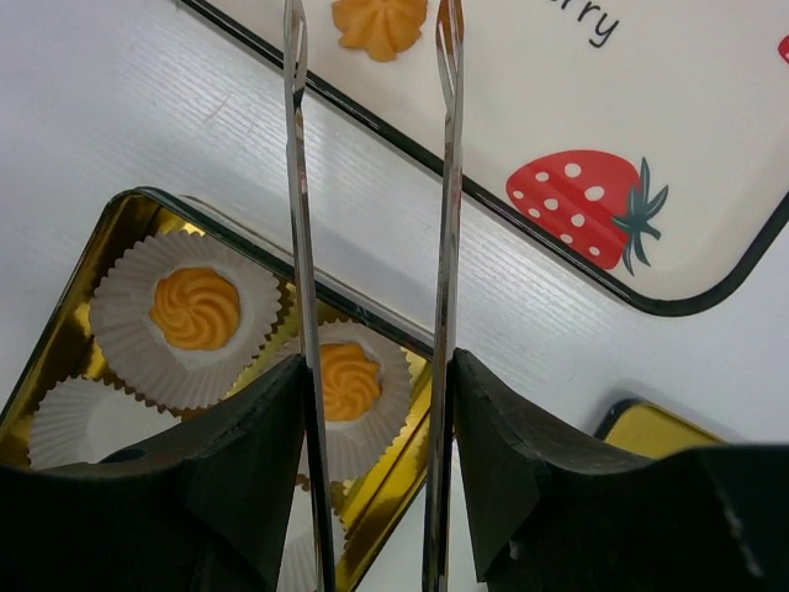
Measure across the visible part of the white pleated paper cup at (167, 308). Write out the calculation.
True size ≈ 7.2 cm
Opposite edges: (109, 271), (250, 361)
Size in pixels = √((250 - 109)² + (361 - 271)²) = 167 px
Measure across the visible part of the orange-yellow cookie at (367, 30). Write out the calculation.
True size ≈ 3.7 cm
Opposite edges: (339, 30), (419, 30)
Size in pixels = 419 - 339 = 80 px
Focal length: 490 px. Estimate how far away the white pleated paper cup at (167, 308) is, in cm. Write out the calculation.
Depth = focal length · true size / size in pixels = 490 · 7.2 / 167 = 21.1 cm
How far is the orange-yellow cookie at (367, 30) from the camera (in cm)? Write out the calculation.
Depth = focal length · true size / size in pixels = 490 · 3.7 / 80 = 22.7 cm
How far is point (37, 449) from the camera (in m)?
0.220
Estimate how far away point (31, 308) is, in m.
0.242
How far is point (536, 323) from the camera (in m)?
0.258
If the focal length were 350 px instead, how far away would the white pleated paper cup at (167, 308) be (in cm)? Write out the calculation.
Depth = focal length · true size / size in pixels = 350 · 7.2 / 167 = 15.1 cm
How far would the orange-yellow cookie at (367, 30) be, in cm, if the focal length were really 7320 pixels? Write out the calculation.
Depth = focal length · true size / size in pixels = 7320 · 3.7 / 80 = 338.6 cm
